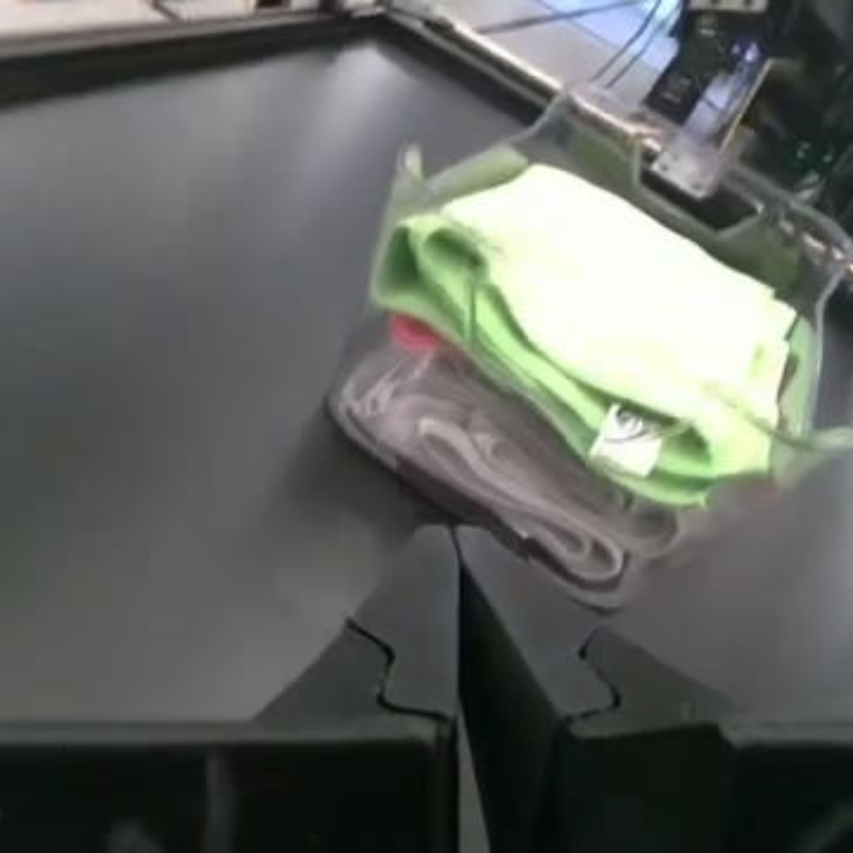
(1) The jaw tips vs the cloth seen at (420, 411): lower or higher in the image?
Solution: The jaw tips are lower in the image.
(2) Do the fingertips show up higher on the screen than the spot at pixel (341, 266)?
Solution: No.
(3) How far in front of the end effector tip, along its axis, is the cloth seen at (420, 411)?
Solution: 18.1 cm or so.
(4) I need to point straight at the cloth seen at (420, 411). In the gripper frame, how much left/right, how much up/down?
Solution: Go 0.3 cm right and 3.6 cm down.
